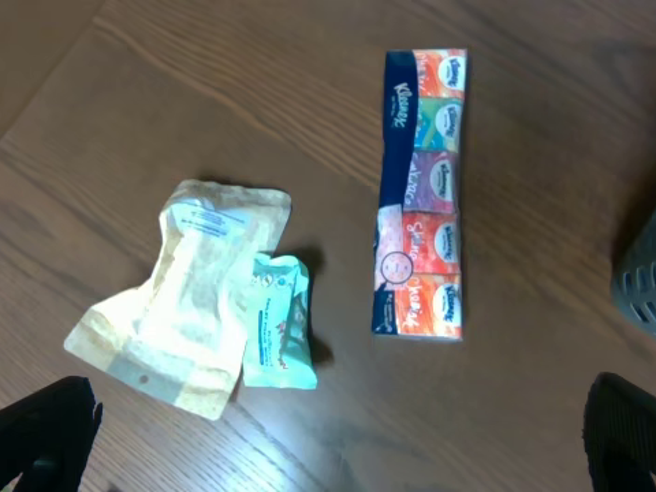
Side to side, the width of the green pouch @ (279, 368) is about 0.053 metres.
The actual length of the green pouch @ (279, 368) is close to 0.117 metres.
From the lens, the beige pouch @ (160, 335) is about 0.420 metres away.
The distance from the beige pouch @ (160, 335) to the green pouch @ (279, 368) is 0.121 metres.
